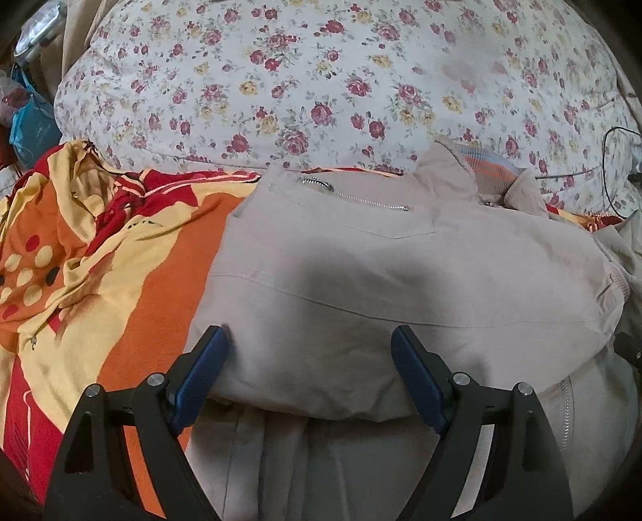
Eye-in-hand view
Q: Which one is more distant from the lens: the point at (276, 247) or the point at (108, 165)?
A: The point at (108, 165)
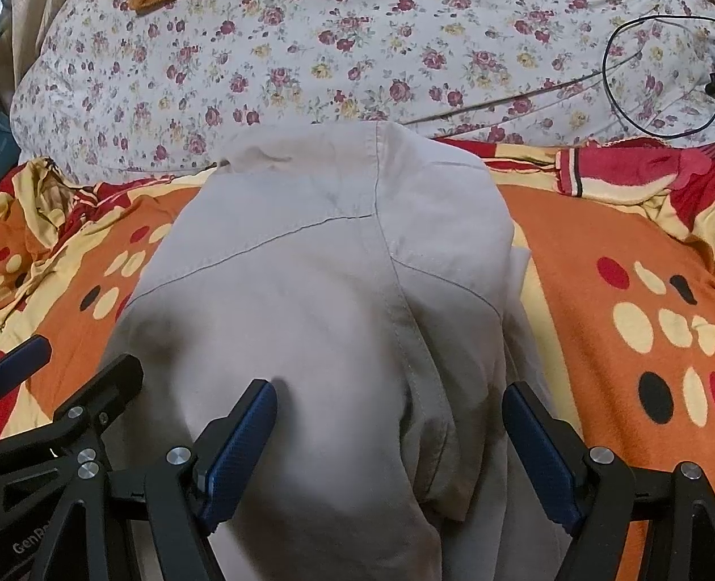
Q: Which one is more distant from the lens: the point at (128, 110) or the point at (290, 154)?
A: The point at (128, 110)
